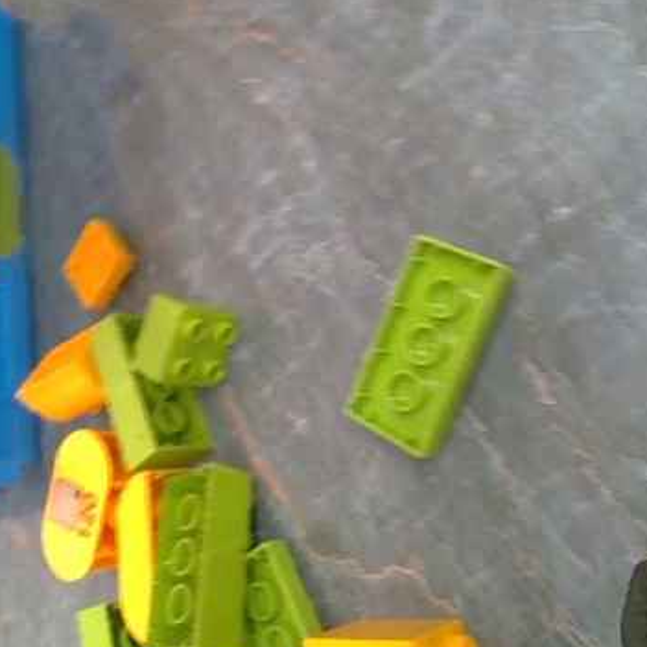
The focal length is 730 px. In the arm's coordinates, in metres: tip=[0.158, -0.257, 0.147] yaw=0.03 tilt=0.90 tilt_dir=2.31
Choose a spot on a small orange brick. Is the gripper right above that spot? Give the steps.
Small orange brick: pixel (98, 262)
Going straight down, the gripper lands at: (608, 507)
Error right in the image ≈ -0.216 m
Error up in the image ≈ 0.107 m
Image right, in the arm's axes = (cos(yaw), sin(yaw)) = (cos(0.03), sin(0.03)) = (1.000, 0.030)
Image up, in the arm's axes = (-sin(yaw), cos(yaw)) = (-0.030, 1.000)
Move = error right × image right + error up × image up = -0.216 × (1.000, 0.030) + 0.107 × (-0.030, 1.000) = (-0.219, 0.101) m
New position = tip + move = (0.158, -0.257) + (-0.219, 0.101) = (-0.061, -0.156) m
Distance to move = √((-0.219)² + 0.101²) = 0.241 m
Lined up (within 0.02 m)? 0.241 ≥ 0.02, so no
